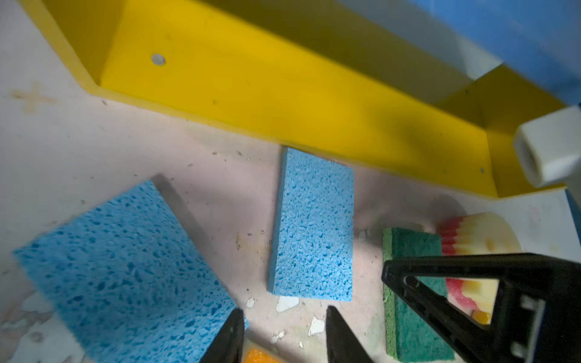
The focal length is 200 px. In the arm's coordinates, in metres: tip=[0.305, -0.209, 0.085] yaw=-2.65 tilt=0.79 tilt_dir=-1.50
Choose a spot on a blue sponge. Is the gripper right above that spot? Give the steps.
Blue sponge: at (311, 261)
Spot straight below the gripper: (243, 289)
Gap right in the image ≈ 0.053 m
Gap up in the image ≈ 0.019 m
Image right, in the arm's axes = (cos(yaw), sin(yaw)) = (cos(-2.65), sin(-2.65)) = (-0.882, -0.472)
Image up, in the arm's axes = (-sin(yaw), cos(yaw)) = (0.472, -0.882)
Move = gap right × image right + gap up × image up = 0.053 × (-0.882, -0.472) + 0.019 × (0.472, -0.882) = (-0.038, -0.042) m
Target = tip + move = (0.305, -0.209) + (-0.038, -0.042) = (0.267, -0.251) m
Distance to move = √((-0.038)² + (-0.042)²) = 0.057 m
Lined up (within 0.02 m)? 0.057 ≥ 0.02, so no
